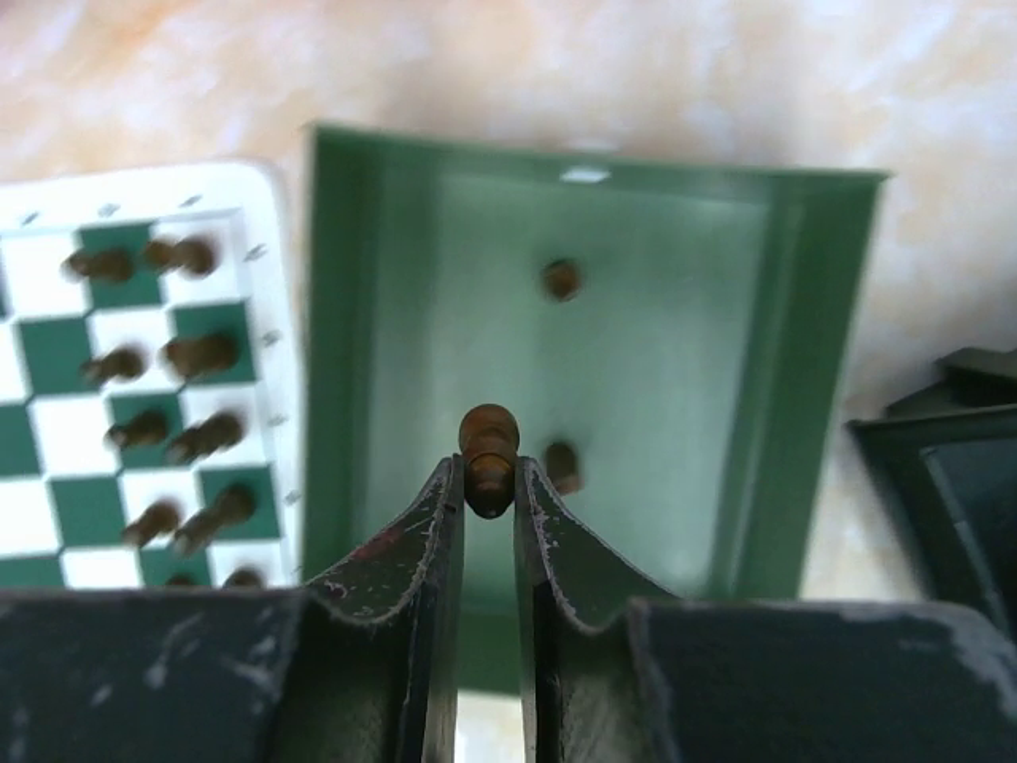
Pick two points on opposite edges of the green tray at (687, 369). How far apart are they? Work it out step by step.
True size: about 18.4 cm
Edge pixels: (310, 350), (833, 394)
Size in pixels = sqrt((833 - 310)^2 + (394 - 350)^2) = 525 px
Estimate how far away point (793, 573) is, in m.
0.23
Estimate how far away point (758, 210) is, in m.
0.25
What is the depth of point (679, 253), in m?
0.26
